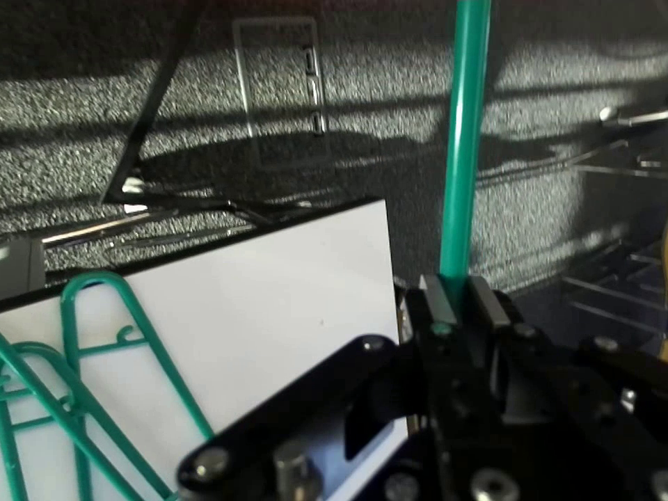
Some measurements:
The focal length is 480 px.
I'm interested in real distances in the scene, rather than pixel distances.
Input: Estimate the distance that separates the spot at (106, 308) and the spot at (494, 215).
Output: 150.0 cm
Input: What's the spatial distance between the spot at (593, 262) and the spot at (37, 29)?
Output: 210.9 cm
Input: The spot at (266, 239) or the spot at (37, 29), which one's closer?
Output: the spot at (266, 239)
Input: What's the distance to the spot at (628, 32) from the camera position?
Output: 180.2 cm
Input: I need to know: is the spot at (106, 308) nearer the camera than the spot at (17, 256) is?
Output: yes
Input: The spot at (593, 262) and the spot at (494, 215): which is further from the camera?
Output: the spot at (593, 262)
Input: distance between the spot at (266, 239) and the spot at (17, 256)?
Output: 53.4 cm
